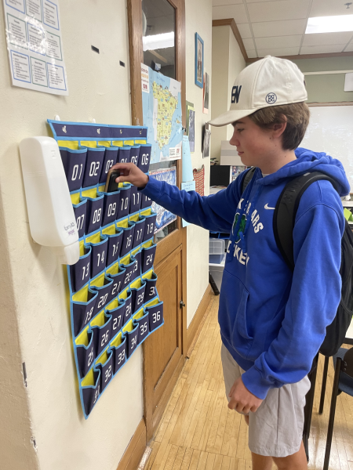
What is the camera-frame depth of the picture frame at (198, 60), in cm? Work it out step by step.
Opposite edges: (199, 35), (199, 87)
True size across the line of sight ≈ 34.4 cm
Size in the image = 87 - 35 = 52 px
Focal length ≈ 340 px
Distance from the camera = focal length * true size / size in the image = 340 * 34.4 / 52 = 224.9 cm
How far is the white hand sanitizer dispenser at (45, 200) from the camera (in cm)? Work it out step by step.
Opposite edges: (39, 136), (60, 263)
True size across the line of sight ≈ 26.6 cm
Size in the image = sqrt((60 - 39)^2 + (263 - 136)^2) = 129 px
Distance from the camera = focal length * true size / size in the image = 340 * 26.6 / 129 = 70.1 cm
